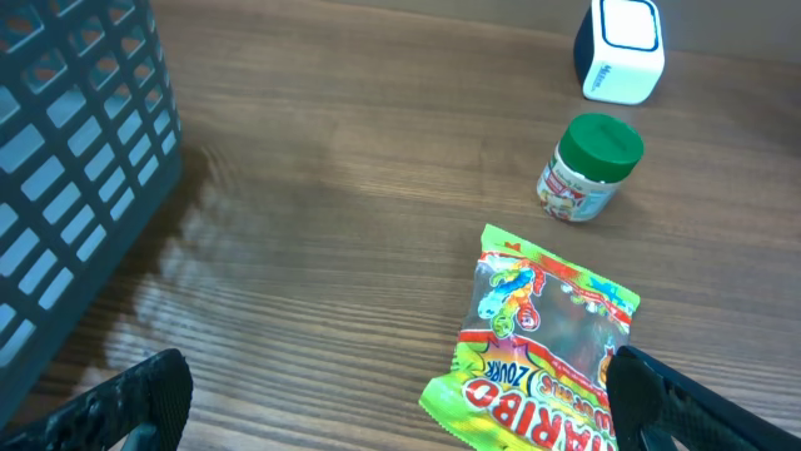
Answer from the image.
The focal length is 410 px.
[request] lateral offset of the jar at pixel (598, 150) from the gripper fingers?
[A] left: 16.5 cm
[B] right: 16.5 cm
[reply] B
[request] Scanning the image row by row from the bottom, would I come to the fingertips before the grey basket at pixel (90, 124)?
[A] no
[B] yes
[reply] B
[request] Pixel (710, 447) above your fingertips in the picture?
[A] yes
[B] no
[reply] B
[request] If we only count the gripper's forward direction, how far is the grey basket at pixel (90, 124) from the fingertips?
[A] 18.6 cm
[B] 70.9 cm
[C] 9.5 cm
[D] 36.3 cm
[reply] A
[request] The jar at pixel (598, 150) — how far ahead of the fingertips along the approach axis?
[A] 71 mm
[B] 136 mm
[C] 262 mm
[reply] C
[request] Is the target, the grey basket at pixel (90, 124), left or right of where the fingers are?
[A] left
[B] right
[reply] A
